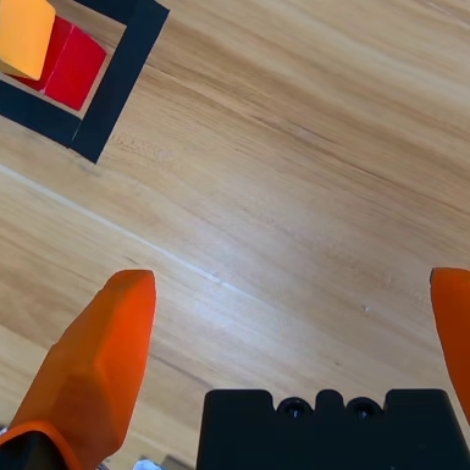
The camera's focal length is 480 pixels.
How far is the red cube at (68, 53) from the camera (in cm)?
26.3
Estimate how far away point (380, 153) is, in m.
0.279
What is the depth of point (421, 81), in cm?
27.5
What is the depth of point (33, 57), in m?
0.241
